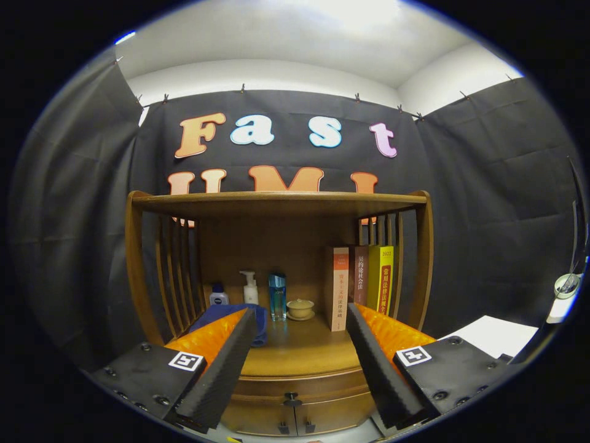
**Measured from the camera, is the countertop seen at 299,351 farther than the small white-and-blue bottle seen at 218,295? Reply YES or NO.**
NO

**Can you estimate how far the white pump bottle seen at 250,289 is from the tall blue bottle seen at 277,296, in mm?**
87 mm

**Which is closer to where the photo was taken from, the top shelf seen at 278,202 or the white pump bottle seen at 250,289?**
the top shelf

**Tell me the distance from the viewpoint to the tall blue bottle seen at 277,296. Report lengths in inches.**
22.2 in

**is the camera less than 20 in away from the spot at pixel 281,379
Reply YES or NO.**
YES

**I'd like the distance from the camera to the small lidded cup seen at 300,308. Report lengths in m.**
0.540 m

